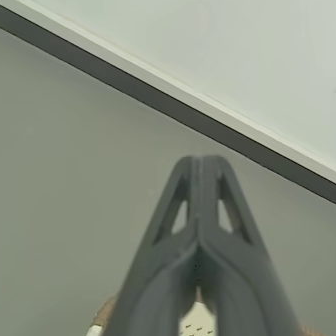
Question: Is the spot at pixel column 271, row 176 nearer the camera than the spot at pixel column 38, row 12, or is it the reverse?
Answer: spot at pixel column 38, row 12

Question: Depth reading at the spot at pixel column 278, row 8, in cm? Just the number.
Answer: 64.9

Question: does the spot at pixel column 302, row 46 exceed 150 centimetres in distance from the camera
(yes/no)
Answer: No

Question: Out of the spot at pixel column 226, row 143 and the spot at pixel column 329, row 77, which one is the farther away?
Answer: spot at pixel column 226, row 143

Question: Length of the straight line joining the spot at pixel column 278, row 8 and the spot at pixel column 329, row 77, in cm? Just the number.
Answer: 13.6

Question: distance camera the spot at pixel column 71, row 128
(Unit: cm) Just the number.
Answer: 70.9

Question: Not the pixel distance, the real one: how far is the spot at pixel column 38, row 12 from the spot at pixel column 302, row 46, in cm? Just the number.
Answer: 38.7

